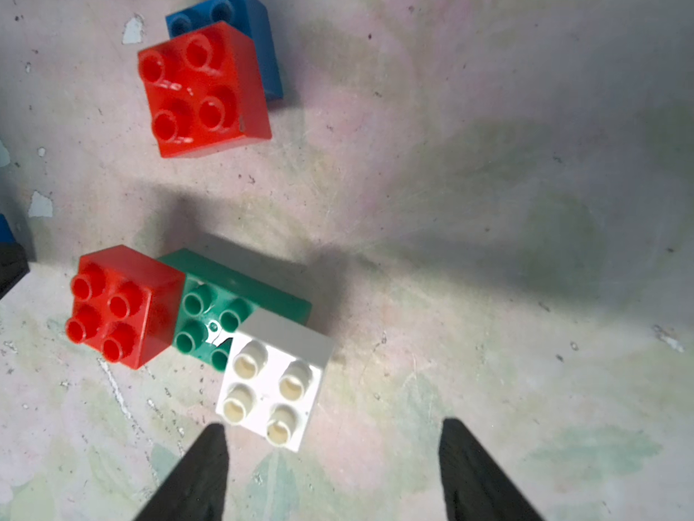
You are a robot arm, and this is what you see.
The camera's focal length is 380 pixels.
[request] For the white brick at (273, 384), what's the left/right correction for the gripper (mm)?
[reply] left 17 millimeters
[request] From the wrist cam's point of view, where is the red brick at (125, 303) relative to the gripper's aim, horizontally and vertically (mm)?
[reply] left 71 millimeters and up 3 millimeters
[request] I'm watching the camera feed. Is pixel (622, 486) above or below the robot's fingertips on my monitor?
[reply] below
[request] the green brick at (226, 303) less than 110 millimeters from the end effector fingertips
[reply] yes
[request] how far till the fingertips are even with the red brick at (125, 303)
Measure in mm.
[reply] about 43 millimeters
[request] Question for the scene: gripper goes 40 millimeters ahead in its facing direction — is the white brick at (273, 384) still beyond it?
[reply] no
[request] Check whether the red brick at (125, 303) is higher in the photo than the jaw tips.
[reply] yes
